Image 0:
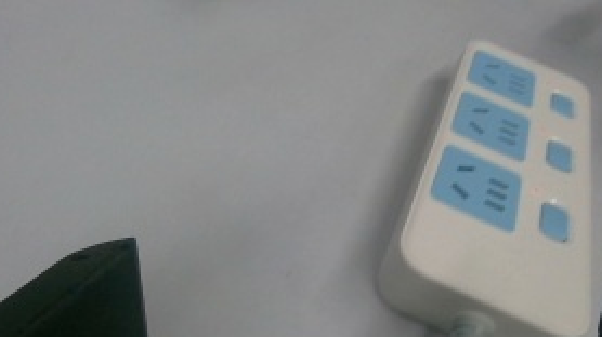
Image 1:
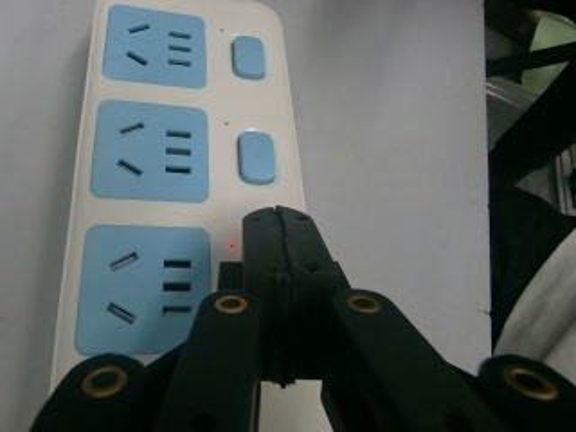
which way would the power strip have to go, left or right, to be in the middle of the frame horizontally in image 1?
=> right
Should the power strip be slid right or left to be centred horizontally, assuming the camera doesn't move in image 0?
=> left
